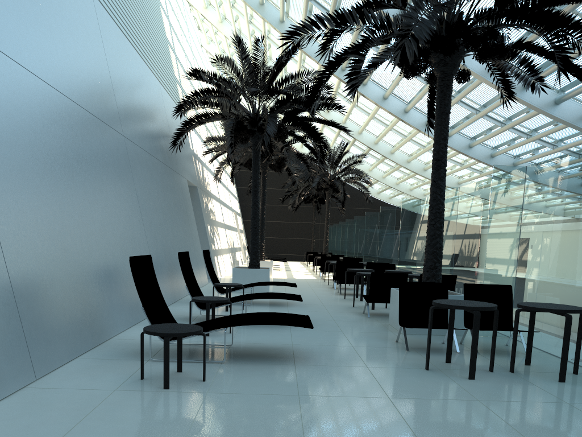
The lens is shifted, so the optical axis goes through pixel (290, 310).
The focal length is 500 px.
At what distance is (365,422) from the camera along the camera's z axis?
3.85 m

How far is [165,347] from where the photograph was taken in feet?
14.6

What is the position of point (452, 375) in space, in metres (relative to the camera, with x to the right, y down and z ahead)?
(1.75, 0.70, 5.37)

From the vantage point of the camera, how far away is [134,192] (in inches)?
361

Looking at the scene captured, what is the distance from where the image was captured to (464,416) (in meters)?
4.08

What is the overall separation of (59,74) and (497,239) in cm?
669

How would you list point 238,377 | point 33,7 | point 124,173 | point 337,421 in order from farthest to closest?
point 124,173 → point 33,7 → point 238,377 → point 337,421

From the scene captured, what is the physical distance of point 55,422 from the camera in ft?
11.9

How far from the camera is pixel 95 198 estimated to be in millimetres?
7081

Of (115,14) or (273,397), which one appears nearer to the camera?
(273,397)

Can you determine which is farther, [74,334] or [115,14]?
[115,14]

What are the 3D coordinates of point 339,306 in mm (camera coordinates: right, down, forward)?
(1080, -85, 11017)

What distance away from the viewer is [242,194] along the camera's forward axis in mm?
37684

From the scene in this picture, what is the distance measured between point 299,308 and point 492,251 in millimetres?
4153

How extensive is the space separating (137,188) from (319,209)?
28.2m

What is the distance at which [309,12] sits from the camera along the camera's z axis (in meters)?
17.1

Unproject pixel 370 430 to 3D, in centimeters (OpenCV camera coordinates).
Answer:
(59, 89, 369)

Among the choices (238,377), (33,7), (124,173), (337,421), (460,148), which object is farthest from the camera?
(460,148)

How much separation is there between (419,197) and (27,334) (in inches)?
1174

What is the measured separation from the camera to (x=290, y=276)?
2042 cm

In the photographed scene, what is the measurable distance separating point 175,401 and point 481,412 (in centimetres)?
258

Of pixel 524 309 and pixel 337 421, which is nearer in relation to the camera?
pixel 337 421

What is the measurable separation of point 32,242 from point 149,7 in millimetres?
12535
